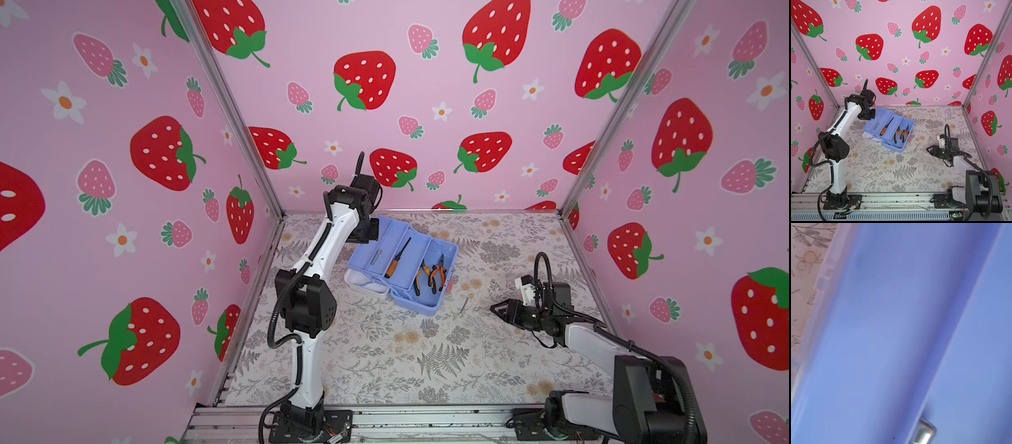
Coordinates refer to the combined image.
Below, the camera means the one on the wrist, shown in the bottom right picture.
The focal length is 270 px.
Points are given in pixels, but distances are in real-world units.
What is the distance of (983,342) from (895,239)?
0.230 ft

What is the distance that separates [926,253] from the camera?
0.510ft

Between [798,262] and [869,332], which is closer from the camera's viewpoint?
[869,332]

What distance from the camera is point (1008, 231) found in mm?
162

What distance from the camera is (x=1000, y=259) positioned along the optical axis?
16.2 centimetres

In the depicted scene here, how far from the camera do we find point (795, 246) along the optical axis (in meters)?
0.245

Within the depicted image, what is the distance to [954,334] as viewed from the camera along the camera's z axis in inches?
5.74

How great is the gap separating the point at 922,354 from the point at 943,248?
54 mm

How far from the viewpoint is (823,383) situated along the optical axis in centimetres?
14.8

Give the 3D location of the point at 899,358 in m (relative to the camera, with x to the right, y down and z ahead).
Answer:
(-0.003, 0.014, 0.156)

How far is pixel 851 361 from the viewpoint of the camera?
0.151m

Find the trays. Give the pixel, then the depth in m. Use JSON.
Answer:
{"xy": [994, 308], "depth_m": 0.163}

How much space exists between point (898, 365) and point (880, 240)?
6.5 cm

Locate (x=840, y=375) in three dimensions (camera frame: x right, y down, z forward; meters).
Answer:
(-0.035, 0.023, 0.150)

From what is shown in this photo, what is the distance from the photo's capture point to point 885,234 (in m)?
0.150

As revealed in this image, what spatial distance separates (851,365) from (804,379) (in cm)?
3.1
